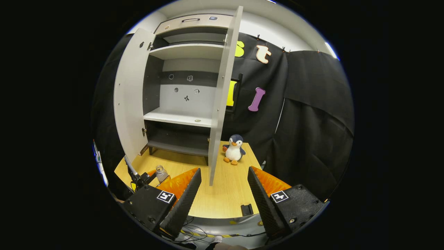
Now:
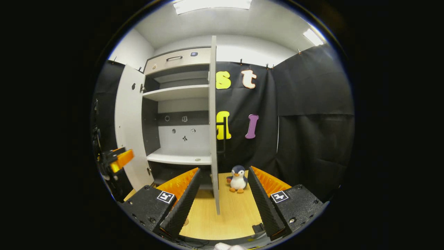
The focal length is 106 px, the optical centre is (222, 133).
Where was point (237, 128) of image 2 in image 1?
[241, 97]
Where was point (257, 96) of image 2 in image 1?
[268, 72]
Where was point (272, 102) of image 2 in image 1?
[282, 83]
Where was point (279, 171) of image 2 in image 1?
[273, 152]
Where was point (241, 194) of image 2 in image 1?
[234, 166]
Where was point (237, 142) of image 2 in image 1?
[238, 112]
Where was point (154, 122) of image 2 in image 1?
[157, 80]
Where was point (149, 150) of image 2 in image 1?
[147, 109]
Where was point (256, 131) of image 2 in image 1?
[260, 105]
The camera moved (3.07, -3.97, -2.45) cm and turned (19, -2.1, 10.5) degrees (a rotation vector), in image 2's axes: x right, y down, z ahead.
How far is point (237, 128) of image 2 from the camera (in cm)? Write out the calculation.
In image 1: (241, 97)
Lens distortion: too large to triangulate
Depth by eye ≈ 109.6 cm
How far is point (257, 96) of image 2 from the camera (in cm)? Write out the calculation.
In image 1: (268, 72)
Lens distortion: too large to triangulate
Depth by eye ≈ 105.5 cm
